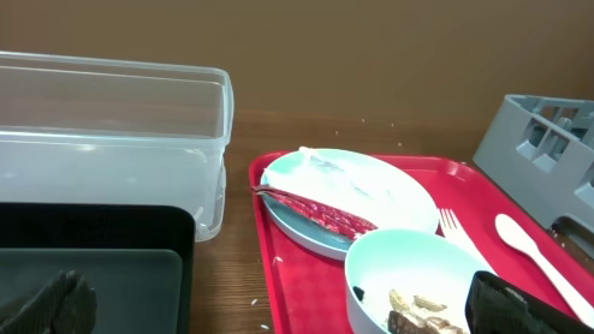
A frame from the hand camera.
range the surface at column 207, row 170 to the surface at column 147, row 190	0.052 meters.
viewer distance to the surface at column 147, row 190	0.312 meters.
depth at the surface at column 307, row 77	0.611 meters.
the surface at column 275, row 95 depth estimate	0.617 meters.
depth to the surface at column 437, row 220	0.397 meters.
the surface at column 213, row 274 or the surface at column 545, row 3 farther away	The surface at column 545, row 3.
